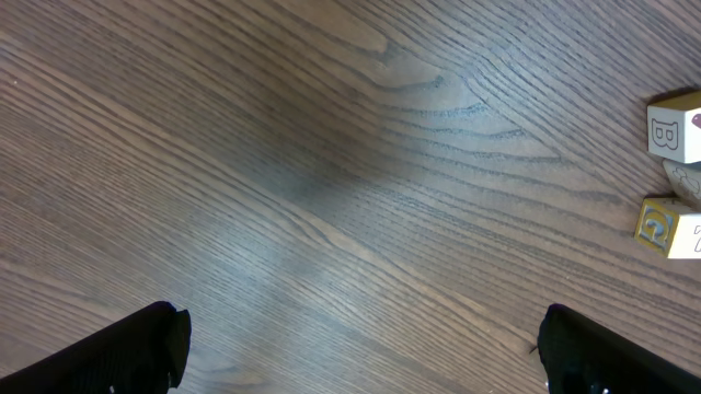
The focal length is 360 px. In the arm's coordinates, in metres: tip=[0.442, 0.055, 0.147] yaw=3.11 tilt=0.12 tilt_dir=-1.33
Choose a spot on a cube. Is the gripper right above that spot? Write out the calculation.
Cube: pixel (675, 113)
Going straight down, the gripper lands at: (358, 172)
Offset right in the picture: about 0.174 m
Offset up in the picture: about 0.045 m
Picture right, in the arm's axes = (cos(yaw), sin(yaw)) = (cos(3.11), sin(3.11)) = (-1.000, 0.032)
Picture up, in the arm's axes = (-sin(yaw), cos(yaw)) = (-0.032, -1.000)
Move = offset right * picture right + offset up * picture up = 0.174 * (-1.000, 0.032) + 0.045 * (-0.032, -1.000) = (-0.175, -0.039) m
Goal = tip + move = (0.442, 0.055) + (-0.175, -0.039) = (0.267, 0.016) m
Distance to move = sqrt((-0.175)^2 + (-0.039)^2) = 0.179 m
Lined up (within 0.02 m)? 0.179 >= 0.02, so no
